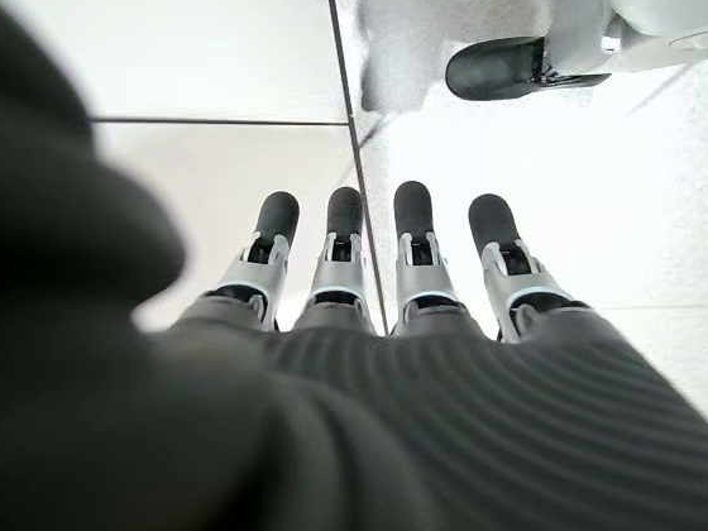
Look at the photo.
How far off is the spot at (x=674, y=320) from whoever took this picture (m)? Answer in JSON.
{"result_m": 0.421}
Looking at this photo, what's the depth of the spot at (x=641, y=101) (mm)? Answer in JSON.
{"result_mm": 376}
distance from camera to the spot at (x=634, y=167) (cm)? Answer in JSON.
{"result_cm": 39.2}
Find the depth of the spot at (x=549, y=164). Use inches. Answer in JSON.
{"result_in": 16.2}
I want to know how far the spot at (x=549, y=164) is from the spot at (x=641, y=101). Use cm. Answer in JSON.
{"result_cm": 9.3}
